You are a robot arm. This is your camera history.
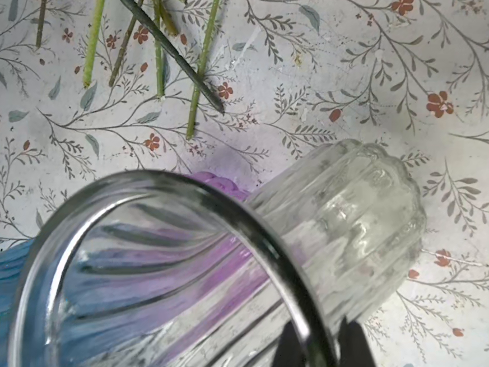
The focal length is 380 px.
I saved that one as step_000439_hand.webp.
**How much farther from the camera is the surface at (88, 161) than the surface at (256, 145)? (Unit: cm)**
Approximately 9.3 centimetres.

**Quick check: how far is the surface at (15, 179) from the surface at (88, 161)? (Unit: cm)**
Approximately 10.5 centimetres.

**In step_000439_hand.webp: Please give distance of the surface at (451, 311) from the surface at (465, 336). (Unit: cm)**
Approximately 1.9 centimetres.

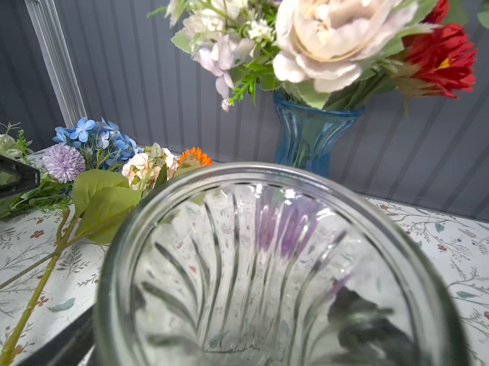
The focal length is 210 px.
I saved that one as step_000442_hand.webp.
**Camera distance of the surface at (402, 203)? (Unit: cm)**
Approximately 49.3 centimetres.

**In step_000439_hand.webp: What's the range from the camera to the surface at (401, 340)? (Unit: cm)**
Approximately 28.2 centimetres.

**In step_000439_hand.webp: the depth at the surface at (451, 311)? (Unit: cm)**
Approximately 26.1 centimetres.

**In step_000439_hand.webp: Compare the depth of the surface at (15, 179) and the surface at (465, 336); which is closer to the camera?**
The surface at (465, 336).

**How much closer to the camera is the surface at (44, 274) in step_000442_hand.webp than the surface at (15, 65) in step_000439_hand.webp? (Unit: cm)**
21.6 centimetres.

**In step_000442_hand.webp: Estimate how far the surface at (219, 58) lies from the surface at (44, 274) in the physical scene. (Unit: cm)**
Approximately 31.3 centimetres.

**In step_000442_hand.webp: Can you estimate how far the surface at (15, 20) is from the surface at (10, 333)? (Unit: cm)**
Approximately 66.7 centimetres.

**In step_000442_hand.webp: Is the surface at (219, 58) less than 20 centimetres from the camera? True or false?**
True.

